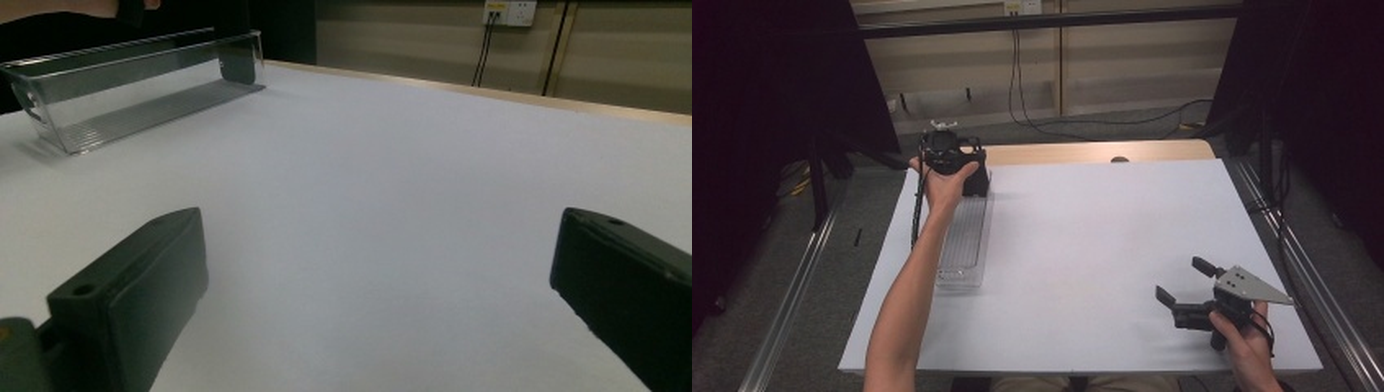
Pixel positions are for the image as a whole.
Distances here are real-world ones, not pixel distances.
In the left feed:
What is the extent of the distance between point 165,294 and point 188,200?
0.210 m

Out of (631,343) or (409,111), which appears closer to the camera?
(631,343)

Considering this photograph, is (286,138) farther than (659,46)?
No

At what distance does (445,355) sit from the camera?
0.150 meters

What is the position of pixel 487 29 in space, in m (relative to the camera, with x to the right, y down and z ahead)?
(0.543, -0.634, 1.353)

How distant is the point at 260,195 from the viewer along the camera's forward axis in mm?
262

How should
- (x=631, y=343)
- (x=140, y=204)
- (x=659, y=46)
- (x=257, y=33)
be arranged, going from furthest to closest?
1. (x=659, y=46)
2. (x=257, y=33)
3. (x=140, y=204)
4. (x=631, y=343)

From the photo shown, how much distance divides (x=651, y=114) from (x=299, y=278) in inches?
17.34

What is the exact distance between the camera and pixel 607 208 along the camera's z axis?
225 mm

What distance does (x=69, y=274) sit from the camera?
20.1 centimetres

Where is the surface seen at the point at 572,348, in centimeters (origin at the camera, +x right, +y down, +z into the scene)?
(9.6, 6.5, 14.9)

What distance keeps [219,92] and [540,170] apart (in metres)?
0.363

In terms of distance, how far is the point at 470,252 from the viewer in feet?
0.657

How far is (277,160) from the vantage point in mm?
306

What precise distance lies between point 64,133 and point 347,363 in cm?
33.6

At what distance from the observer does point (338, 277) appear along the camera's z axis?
7.49 inches

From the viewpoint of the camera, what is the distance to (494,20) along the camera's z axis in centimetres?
131.5

